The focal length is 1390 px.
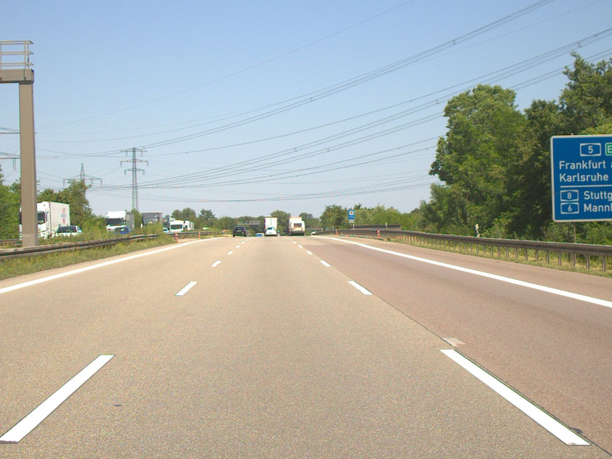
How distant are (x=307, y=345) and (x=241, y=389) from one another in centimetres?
434

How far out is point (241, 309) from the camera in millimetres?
22894

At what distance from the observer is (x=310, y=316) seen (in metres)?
20.9

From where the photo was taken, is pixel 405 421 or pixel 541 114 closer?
pixel 405 421

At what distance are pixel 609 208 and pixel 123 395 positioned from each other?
39767 mm

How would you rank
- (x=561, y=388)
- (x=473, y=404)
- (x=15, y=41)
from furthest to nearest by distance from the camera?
1. (x=15, y=41)
2. (x=561, y=388)
3. (x=473, y=404)

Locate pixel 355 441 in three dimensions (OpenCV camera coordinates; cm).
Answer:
(33, 142, 937)

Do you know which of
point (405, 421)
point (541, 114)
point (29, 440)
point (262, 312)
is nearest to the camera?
point (29, 440)

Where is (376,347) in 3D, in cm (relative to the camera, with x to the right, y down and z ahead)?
(82, 135, 1609)

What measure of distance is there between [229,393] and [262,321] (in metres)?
7.89

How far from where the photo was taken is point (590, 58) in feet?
213

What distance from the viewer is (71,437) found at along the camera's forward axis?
9.67m

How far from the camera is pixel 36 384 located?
1255 centimetres

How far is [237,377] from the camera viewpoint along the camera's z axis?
13.2m

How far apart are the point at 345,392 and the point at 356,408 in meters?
0.93

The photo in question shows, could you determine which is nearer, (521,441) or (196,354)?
(521,441)

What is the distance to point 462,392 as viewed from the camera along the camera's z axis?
39.5ft

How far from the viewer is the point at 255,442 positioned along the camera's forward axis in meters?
9.41

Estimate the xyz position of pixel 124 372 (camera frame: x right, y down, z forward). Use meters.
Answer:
(-1.78, 1.39, 13.59)

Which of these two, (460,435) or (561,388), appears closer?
(460,435)

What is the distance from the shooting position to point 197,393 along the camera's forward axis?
12.0 meters

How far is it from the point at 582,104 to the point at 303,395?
2085 inches

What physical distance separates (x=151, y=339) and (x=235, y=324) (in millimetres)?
2679
